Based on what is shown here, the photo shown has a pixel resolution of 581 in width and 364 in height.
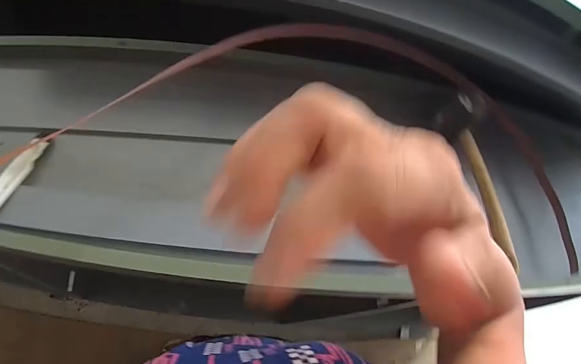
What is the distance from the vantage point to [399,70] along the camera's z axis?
0.511 m

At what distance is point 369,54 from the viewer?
491 millimetres

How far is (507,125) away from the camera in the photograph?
1.880 feet

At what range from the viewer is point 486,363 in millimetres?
251

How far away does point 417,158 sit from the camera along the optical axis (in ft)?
0.410

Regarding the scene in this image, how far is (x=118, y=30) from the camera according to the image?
0.618 m
